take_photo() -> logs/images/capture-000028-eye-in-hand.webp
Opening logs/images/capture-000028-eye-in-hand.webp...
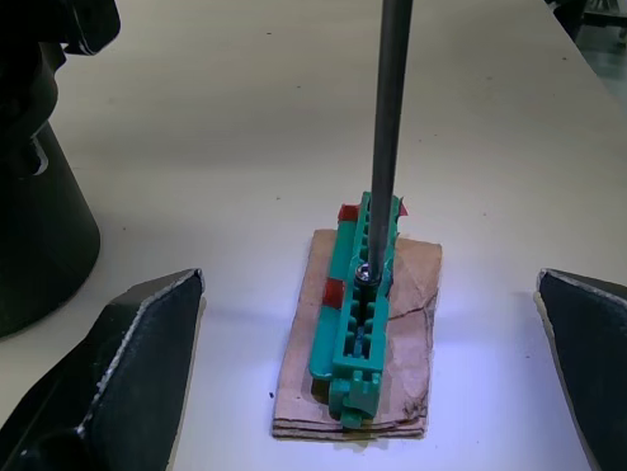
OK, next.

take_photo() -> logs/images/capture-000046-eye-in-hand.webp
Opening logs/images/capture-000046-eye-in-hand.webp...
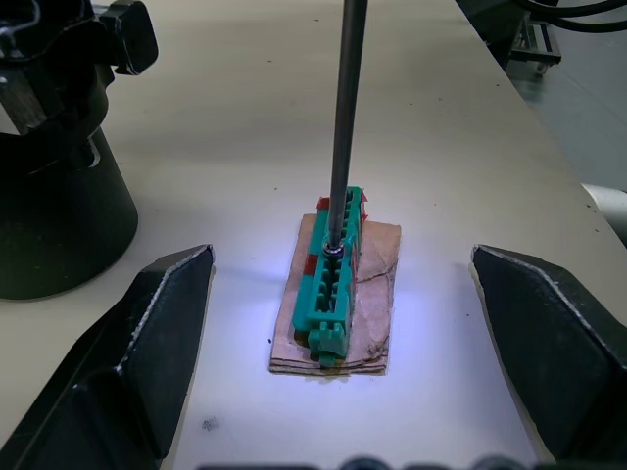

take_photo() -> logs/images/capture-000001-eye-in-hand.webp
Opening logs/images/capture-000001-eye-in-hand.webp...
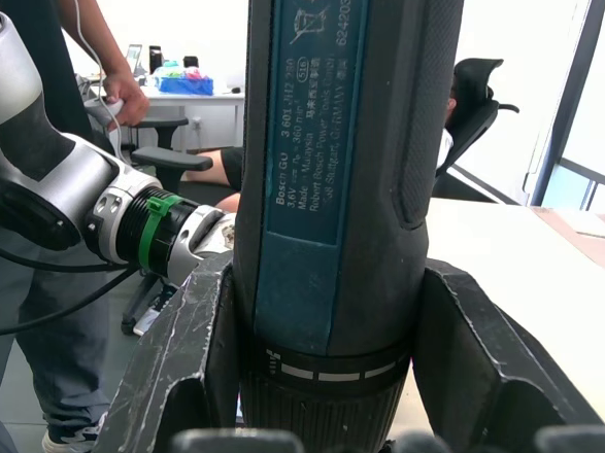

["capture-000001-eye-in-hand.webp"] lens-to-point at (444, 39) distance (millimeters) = 60
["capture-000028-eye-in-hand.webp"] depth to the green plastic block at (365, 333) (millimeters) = 90
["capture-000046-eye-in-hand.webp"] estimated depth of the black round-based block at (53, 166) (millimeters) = 82
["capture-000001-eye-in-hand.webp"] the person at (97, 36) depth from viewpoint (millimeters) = 735
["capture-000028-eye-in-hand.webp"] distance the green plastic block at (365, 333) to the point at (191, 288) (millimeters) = 34
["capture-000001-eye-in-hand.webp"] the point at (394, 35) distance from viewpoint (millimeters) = 57
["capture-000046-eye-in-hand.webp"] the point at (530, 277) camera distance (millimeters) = 76
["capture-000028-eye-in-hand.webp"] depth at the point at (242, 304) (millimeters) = 109
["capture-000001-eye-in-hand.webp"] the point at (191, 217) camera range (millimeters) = 248
